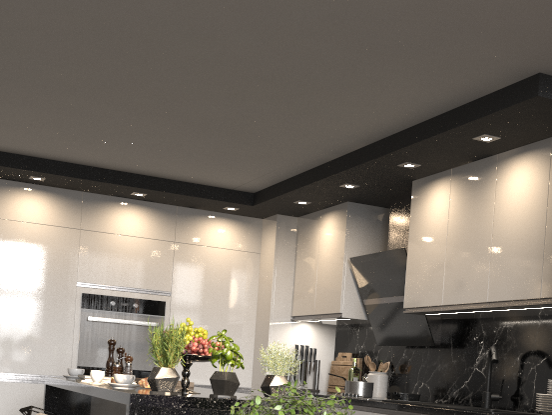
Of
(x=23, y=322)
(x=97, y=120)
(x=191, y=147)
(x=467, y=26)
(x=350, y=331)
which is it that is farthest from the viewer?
(x=350, y=331)

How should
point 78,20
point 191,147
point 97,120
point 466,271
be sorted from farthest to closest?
point 191,147, point 97,120, point 466,271, point 78,20

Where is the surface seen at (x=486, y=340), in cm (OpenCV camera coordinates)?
(130, 80, 531)

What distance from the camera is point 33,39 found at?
406 centimetres

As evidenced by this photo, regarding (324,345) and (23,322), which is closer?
(23,322)

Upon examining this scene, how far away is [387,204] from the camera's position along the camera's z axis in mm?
6414

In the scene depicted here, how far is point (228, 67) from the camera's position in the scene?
13.8 ft

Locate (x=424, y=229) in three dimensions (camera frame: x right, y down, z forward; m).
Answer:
(0.91, 0.13, 5.40)

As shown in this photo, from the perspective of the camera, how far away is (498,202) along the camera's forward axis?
15.6 ft

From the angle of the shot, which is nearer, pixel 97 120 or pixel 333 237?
pixel 97 120

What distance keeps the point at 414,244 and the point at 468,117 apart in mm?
1297

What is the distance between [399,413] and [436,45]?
7.37ft

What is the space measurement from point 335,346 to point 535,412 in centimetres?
257

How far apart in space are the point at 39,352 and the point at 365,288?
2479mm

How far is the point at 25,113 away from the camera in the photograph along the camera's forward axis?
17.2 feet

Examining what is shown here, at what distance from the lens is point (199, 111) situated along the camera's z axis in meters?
4.91

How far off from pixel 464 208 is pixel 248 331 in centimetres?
272

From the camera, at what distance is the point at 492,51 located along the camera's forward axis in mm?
3733

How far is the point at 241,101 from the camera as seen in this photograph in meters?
4.67

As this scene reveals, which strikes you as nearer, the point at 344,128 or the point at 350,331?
the point at 344,128

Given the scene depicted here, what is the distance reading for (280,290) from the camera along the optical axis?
23.1 feet

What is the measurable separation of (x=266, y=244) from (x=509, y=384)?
276 cm

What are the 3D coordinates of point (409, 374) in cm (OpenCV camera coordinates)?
(94, 116, 605)
